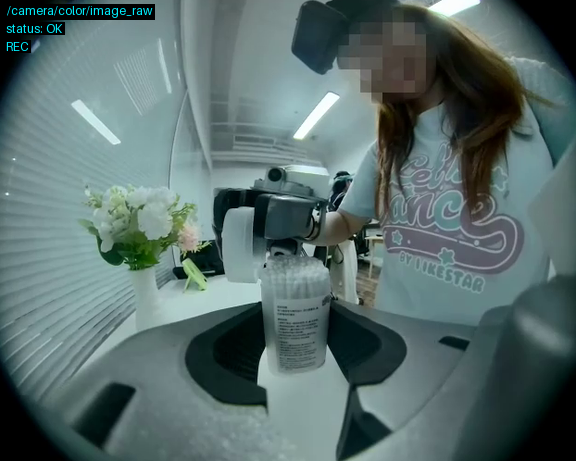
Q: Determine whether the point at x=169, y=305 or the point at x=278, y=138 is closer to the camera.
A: the point at x=169, y=305
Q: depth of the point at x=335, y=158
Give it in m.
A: 3.24 m
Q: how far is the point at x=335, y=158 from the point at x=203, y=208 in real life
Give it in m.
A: 3.18 m
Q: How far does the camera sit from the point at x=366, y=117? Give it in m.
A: 2.18 m
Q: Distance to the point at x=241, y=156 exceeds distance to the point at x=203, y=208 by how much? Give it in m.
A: 0.84 m
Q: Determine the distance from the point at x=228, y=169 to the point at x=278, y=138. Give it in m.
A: 1.34 m
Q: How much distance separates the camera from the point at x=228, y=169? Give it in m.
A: 2.93 m
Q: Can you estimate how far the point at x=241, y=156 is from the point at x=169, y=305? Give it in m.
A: 3.05 m
